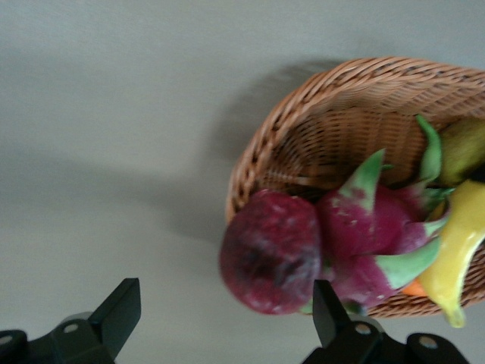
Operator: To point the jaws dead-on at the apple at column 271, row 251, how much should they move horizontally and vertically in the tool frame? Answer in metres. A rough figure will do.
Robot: right by 0.03 metres / up by 0.02 metres
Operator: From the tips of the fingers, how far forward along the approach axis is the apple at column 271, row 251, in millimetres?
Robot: 15 millimetres
